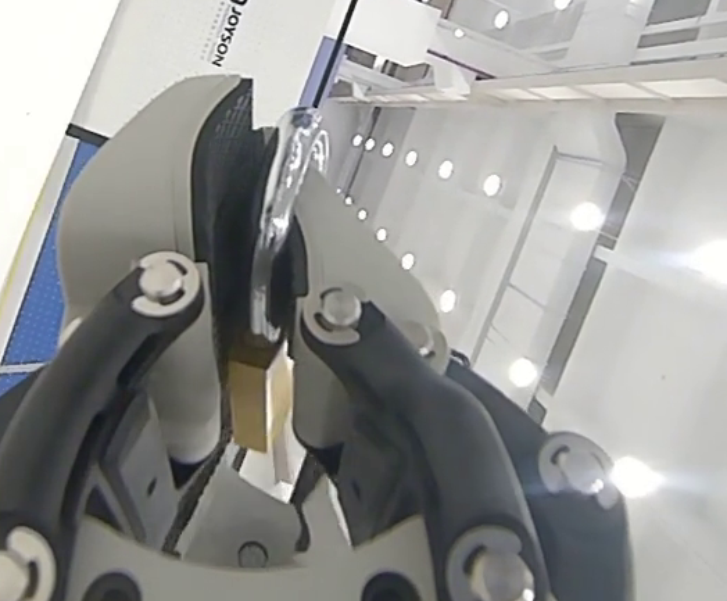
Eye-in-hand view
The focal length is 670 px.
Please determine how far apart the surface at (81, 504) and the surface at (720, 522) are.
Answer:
Roughly 503 cm in a straight line.
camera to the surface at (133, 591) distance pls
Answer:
About 7 cm from the camera.
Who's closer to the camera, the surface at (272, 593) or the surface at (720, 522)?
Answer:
It looks like the surface at (272, 593) is nearer.
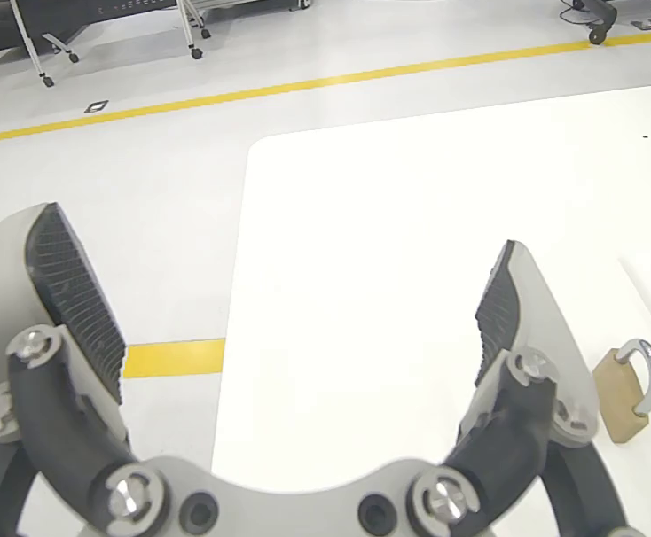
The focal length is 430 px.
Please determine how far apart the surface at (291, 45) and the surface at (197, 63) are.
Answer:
Roughly 60 cm in a straight line.
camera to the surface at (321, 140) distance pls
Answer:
About 49 cm from the camera.
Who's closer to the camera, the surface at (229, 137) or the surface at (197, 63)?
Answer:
It looks like the surface at (229, 137) is nearer.
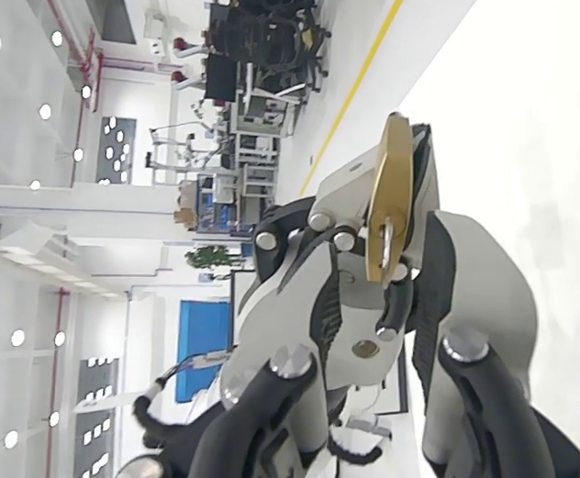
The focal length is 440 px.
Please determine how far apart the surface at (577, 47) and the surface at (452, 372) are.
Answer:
Roughly 28 cm in a straight line.
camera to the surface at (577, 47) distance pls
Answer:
About 26 cm from the camera.
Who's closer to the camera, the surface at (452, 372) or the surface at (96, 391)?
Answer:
It looks like the surface at (452, 372) is nearer.
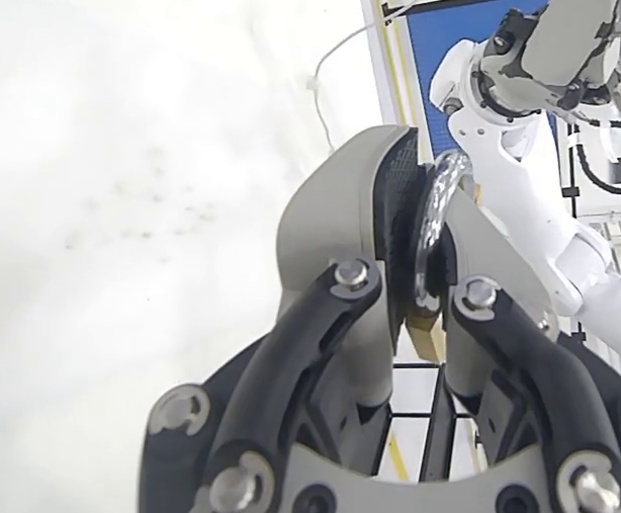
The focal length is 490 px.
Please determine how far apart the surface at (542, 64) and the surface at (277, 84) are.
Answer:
Roughly 28 cm in a straight line.
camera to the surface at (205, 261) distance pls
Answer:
About 38 cm from the camera.
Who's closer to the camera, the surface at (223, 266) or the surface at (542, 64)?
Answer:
It looks like the surface at (542, 64) is nearer.
